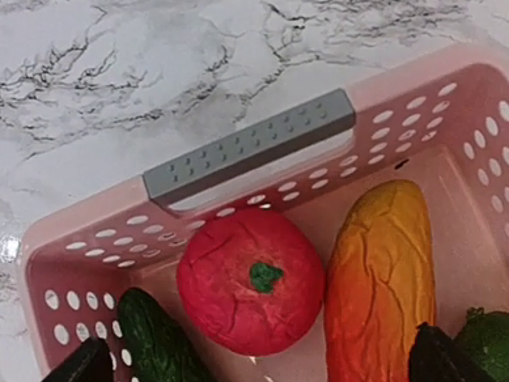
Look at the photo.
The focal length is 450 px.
Prompt: Which vertical rule-of-thirds line is the dark green cucumber farther from: left or right?
1: right
2: left
Response: 1

Prompt: After a vertical flip (top swapped with bottom), which half of the image would the dark green cucumber be in, left or right?
1: right
2: left
Response: 2

Prompt: If your eyes travel up the frame, which of the dark green cucumber or the red tomato at (250, 281) is the final one they meet?
1: the red tomato
2: the dark green cucumber
Response: 1

